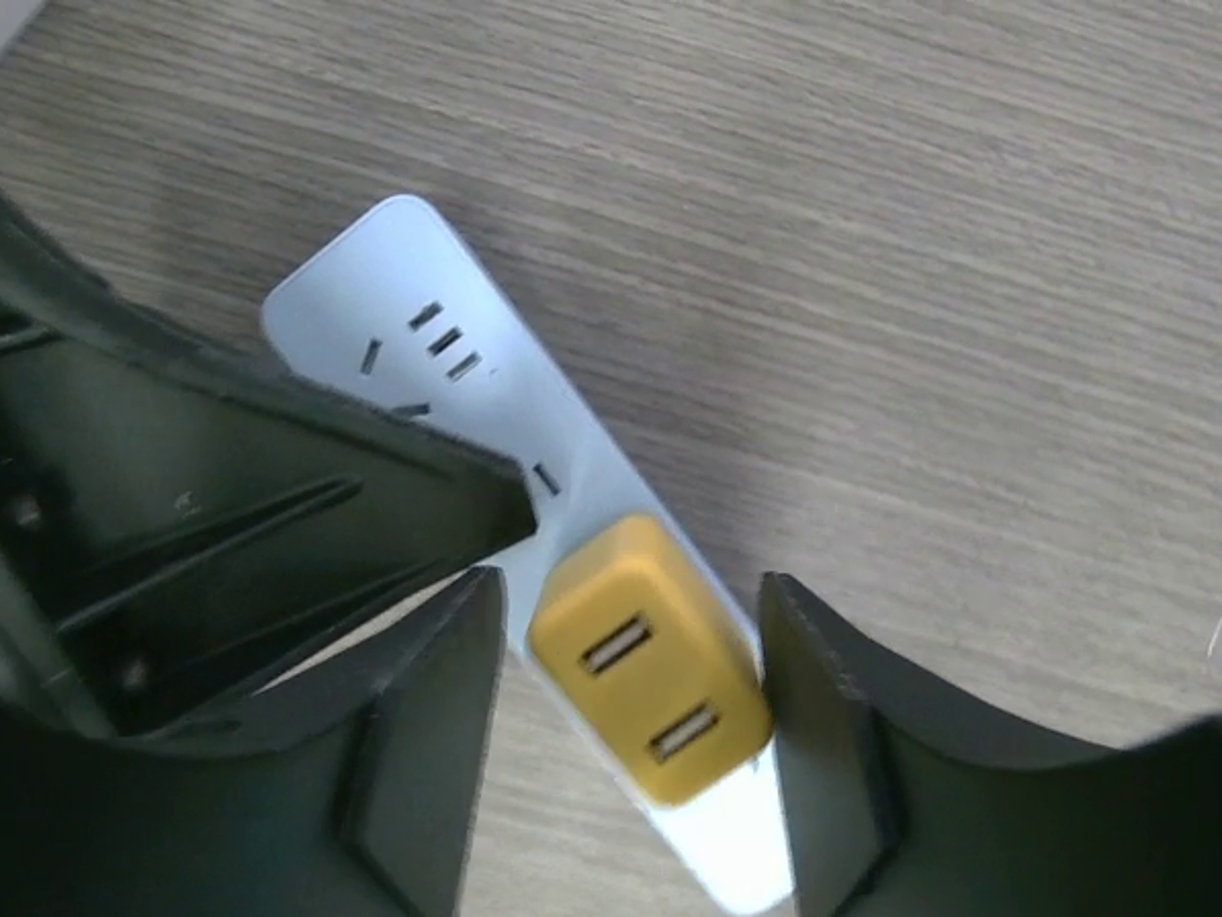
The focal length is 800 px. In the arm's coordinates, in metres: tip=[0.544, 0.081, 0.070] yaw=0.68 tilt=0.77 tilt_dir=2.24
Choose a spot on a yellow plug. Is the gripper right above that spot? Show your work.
Yellow plug: pixel (631, 633)
Going straight down, the gripper lands at: (626, 586)
Offset right in the image ≈ 0.001 m
Offset up in the image ≈ -0.002 m
Image right, in the arm's axes = (cos(yaw), sin(yaw)) = (cos(0.68), sin(0.68)) = (0.778, 0.629)
Image up, in the arm's axes = (-sin(yaw), cos(yaw)) = (-0.629, 0.778)
Move = offset right * image right + offset up * image up = 0.001 * (0.778, 0.629) + (-0.002) * (-0.629, 0.778) = (0.002, -0.001) m
Target = tip + move = (0.544, 0.081) + (0.002, -0.001) = (0.546, 0.080) m
Distance to move = sqrt(0.002^2 + (-0.001)^2) = 0.002 m
Lined up (within 0.02 m)? 0.002 < 0.02, so yes
